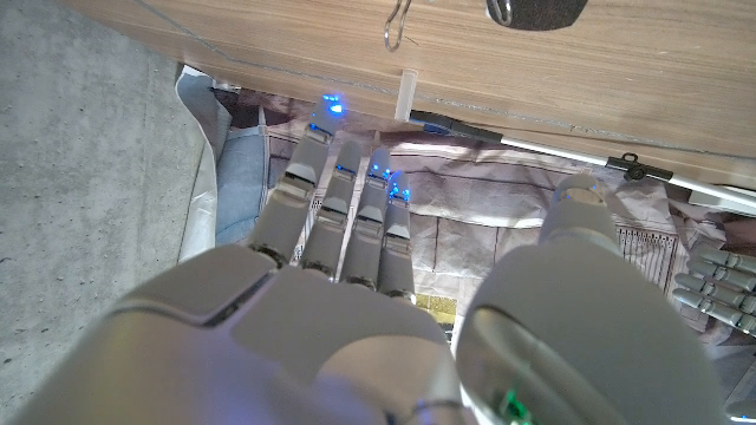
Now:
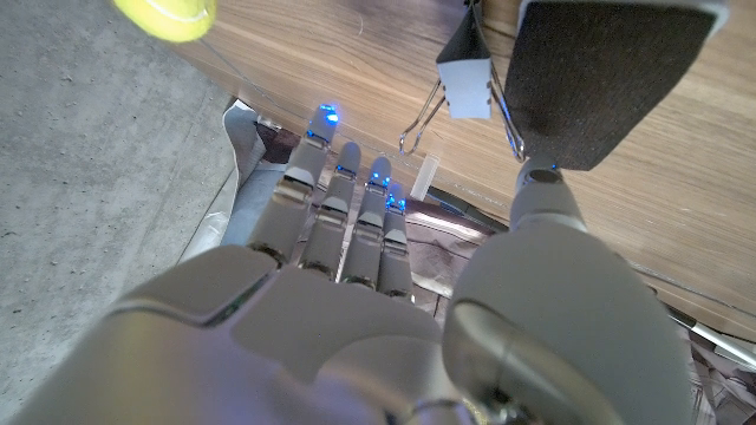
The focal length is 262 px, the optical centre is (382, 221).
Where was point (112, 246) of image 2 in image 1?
[110, 249]
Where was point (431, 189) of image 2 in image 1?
[413, 113]
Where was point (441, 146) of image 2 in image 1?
[417, 55]
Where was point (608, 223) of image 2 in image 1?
[590, 95]
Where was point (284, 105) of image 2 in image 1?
[238, 56]
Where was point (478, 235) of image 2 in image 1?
[466, 151]
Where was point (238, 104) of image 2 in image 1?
[187, 71]
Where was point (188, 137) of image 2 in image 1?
[146, 120]
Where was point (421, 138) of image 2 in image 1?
[394, 51]
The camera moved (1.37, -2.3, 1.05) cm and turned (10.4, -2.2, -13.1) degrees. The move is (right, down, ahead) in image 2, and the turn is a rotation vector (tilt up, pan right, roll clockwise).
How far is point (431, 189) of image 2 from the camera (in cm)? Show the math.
Match in image 1: (413, 113)
Lens distortion: small, but non-square pixels can throw off triangulation
Depth: about 59.0 cm
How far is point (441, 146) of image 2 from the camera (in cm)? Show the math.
Match in image 1: (417, 55)
Lens distortion: small, but non-square pixels can throw off triangulation
Depth: about 33.4 cm
